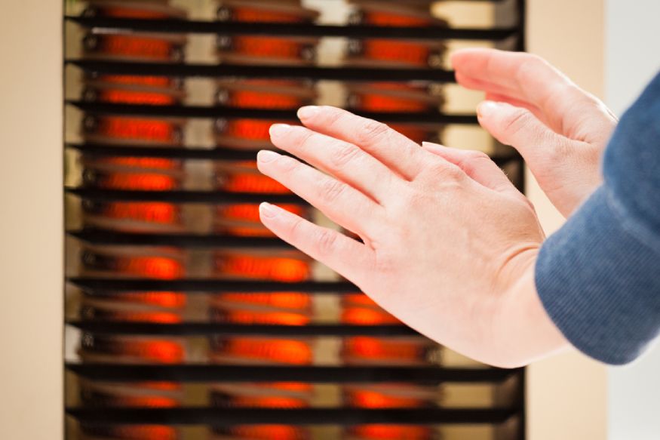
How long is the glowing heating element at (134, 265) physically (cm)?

6.6

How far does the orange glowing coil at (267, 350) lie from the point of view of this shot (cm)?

65.2

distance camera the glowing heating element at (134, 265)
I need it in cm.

64.9

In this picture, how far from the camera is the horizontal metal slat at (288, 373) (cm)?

64.4

